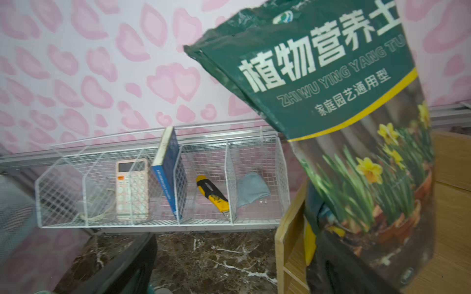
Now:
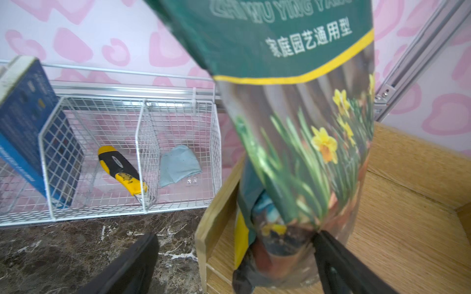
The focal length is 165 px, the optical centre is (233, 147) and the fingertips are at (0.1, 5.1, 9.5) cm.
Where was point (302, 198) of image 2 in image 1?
[348, 206]
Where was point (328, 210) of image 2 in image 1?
[374, 218]
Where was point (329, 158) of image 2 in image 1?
[374, 180]
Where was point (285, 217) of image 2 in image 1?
[338, 218]
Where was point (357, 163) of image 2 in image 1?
[408, 183]
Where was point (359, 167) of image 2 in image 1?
[413, 187]
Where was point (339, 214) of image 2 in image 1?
[393, 225]
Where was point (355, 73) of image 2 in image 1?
[400, 107]
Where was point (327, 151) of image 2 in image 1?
[371, 175]
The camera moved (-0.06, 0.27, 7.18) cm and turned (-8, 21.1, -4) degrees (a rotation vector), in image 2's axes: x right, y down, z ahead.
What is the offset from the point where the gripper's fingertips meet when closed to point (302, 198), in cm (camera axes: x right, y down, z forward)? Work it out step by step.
Same point in image 1: (348, 206)
Lens distortion: small
Without the rotation = (348, 206) rotated by (8, -21.1, 4) degrees = (268, 179)
Parallax in x = 268 - 302 = -34 px
Pixels from centre = 268 - 233 = 35 px
Depth = (focal length * move right - pixels from centre * move ahead) / parallax = (165 * (-0.06) - 35 * 7.18) / (-34) = (-9.9 - 251.3) / (-34) = -261.2 / (-34) = 7.7 cm
Right of the camera ~ 3.2 cm
Down from the camera ~ 2.2 cm
From the fingertips = (right, down, depth) - fingertips = (3.2, 2.2, 7.7) - (0.1, 5.1, 9.5) = (3.1, -2.9, -1.8) cm
Between the fingers? no
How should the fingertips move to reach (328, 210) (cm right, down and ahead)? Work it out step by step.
Same point in image 1: (374, 218)
Lens distortion: small
Without the rotation = (374, 218) rotated by (8, -21.1, 4) degrees = (284, 187)
Parallax in x = 284 - 328 = -44 px
Pixels from centre = 284 - 233 = 51 px
Depth = (focal length * move right - pixels from centre * move ahead) / parallax = (165 * (-0.06) - 51 * 7.18) / (-44) = (-9.9 - 366.18) / (-44) = -376.08 / (-44) = 8.5 cm
Right of the camera ~ 4.9 cm
Down from the camera ~ 3.0 cm
From the fingertips = (right, down, depth) - fingertips = (4.9, 3.0, 8.5) - (0.1, 5.1, 9.5) = (4.8, -2.1, -1.0) cm
Between the fingers? no
